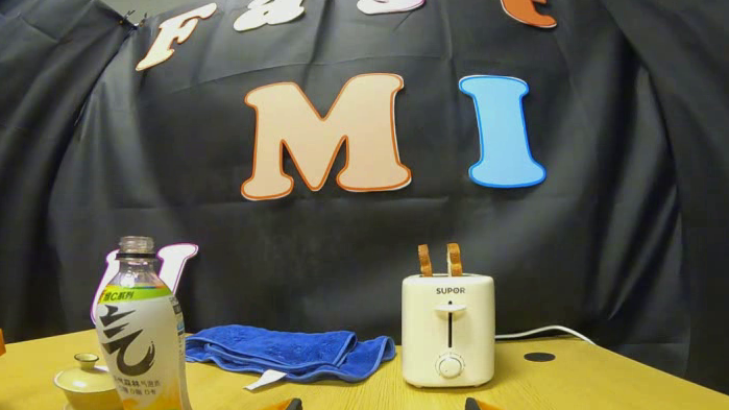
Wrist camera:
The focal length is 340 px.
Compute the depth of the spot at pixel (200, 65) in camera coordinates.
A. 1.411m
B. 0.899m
B.
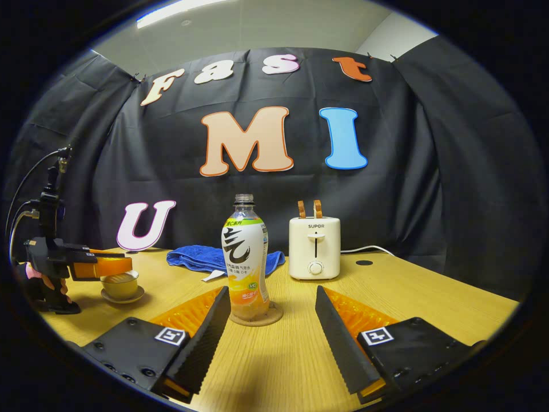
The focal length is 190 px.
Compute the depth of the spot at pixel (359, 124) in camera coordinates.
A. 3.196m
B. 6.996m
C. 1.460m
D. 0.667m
D.
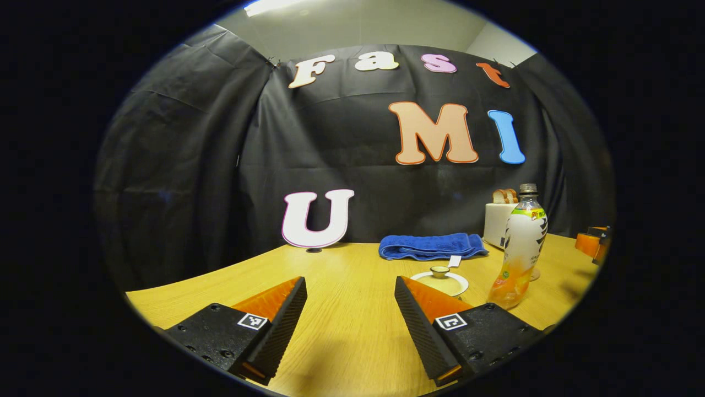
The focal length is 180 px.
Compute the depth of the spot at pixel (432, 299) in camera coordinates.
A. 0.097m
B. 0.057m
A.
